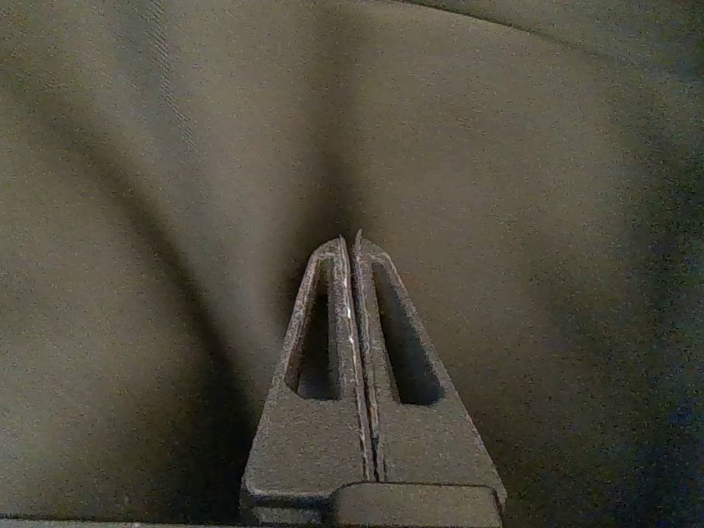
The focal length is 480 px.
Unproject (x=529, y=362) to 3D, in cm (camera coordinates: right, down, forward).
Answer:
(5.5, 3.1, 15.6)

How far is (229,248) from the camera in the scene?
0.475ft

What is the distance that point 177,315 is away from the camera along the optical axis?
0.143 metres

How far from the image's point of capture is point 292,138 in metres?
0.153

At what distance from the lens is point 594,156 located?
0.166 meters

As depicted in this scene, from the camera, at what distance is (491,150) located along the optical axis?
165 mm

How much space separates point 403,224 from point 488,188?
0.108ft

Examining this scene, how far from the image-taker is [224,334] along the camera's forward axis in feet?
0.465

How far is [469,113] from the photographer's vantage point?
164 mm

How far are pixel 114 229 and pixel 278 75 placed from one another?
7.2 centimetres

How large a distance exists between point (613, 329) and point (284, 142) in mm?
122

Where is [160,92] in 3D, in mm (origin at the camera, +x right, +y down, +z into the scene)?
(-63, -56, 150)

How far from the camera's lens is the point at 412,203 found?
0.159 metres

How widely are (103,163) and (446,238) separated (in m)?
0.115
